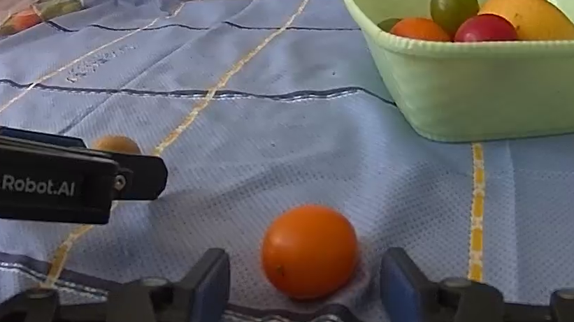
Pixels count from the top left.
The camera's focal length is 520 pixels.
the green fruit at (452, 5) z distance from camera = 264 millimetres
the orange fruit at (308, 251) real width = 29 millimetres
viewer distance to the red fruit at (483, 27) = 214 millimetres
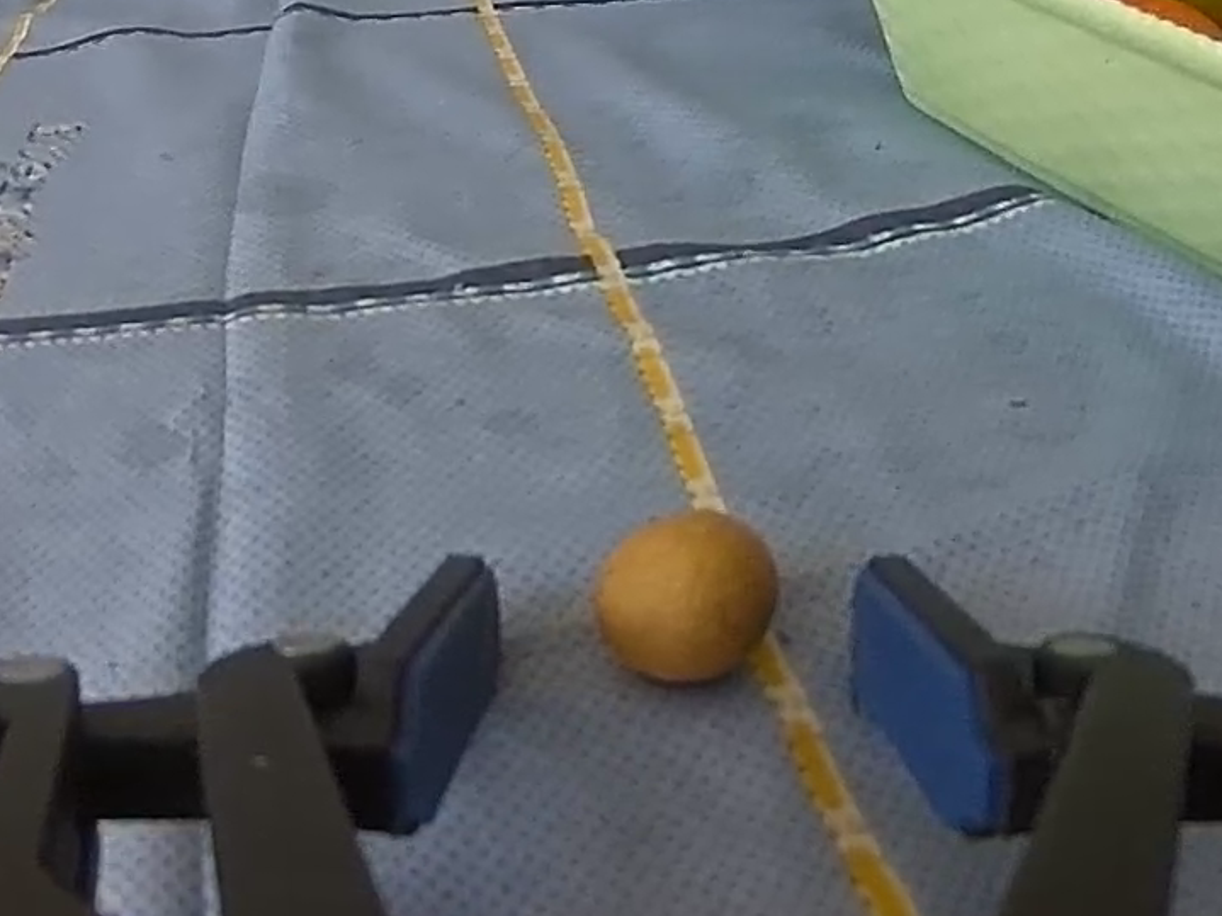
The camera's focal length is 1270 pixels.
the blue cloth at (233, 325) z distance from camera = 222 millimetres
the small brown fruit at (685, 593) real width = 23 millimetres
viewer distance to the small brown fruit at (685, 593) = 152 millimetres
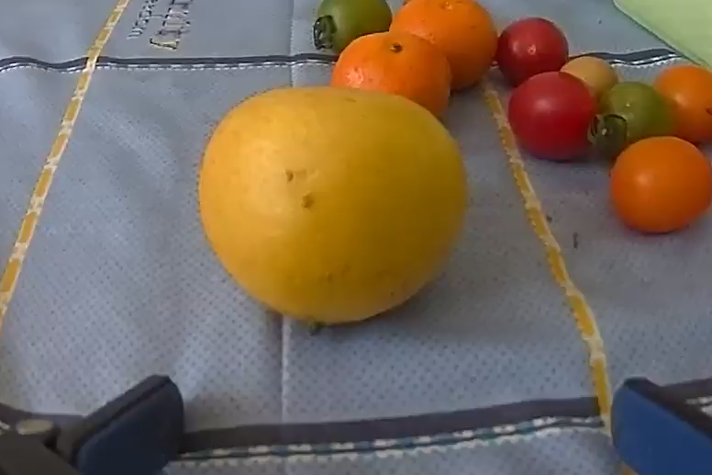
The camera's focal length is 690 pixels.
the smooth orange at (391, 62) z distance from camera = 209 millimetres
the big yellow fruit at (330, 195) real width = 58 millimetres
viewer distance to the big yellow fruit at (330, 195) = 133 millimetres
